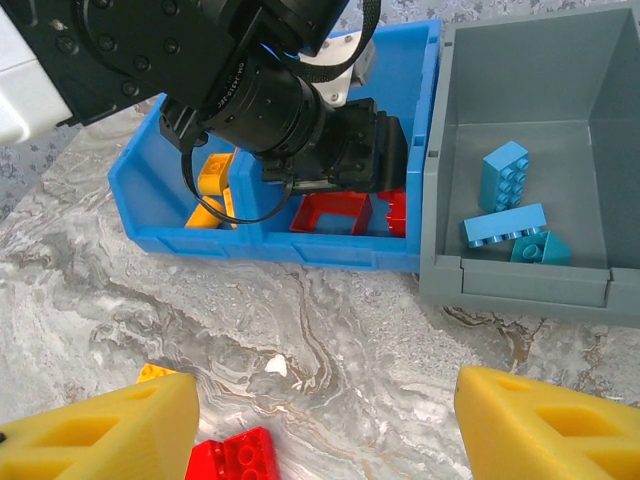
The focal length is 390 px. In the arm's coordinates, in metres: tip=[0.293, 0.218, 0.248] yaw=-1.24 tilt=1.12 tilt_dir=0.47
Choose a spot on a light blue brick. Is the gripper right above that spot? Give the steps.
Light blue brick: at (543, 247)
Where the gripper would land: below the image
Offset right in the image ≈ 0.128 m
Offset up in the image ≈ 0.157 m
Image right, in the arm's axes = (cos(yaw), sin(yaw)) = (cos(-1.24), sin(-1.24)) = (0.325, -0.946)
Image up, in the arm's axes = (-sin(yaw), cos(yaw)) = (0.946, 0.325)
Move = offset right × image right + offset up × image up = 0.128 × (0.325, -0.946) + 0.157 × (0.946, 0.325) = (0.190, -0.070) m
Goal = tip + move = (0.293, 0.218) + (0.190, -0.070) = (0.483, 0.148) m
Length of the move = √(0.190² + (-0.070)²) = 0.202 m
Lined up (within 0.02 m)? 0.202 ≥ 0.02, so no
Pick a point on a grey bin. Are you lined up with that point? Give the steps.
Grey bin: at (545, 82)
Where the gripper would land: below the image
Offset right in the image ≈ 0.180 m
Offset up in the image ≈ 0.321 m
Image right, in the arm's axes = (cos(yaw), sin(yaw)) = (cos(-1.24), sin(-1.24)) = (0.325, -0.946)
Image up, in the arm's axes = (-sin(yaw), cos(yaw)) = (0.946, 0.325)
Move = offset right × image right + offset up × image up = 0.180 × (0.325, -0.946) + 0.321 × (0.946, 0.325) = (0.362, -0.066) m
Goal = tip + move = (0.293, 0.218) + (0.362, -0.066) = (0.655, 0.152) m
Length of the move = √(0.362² + (-0.066)²) = 0.368 m
Lined up (within 0.02 m)? 0.368 ≥ 0.02, so no
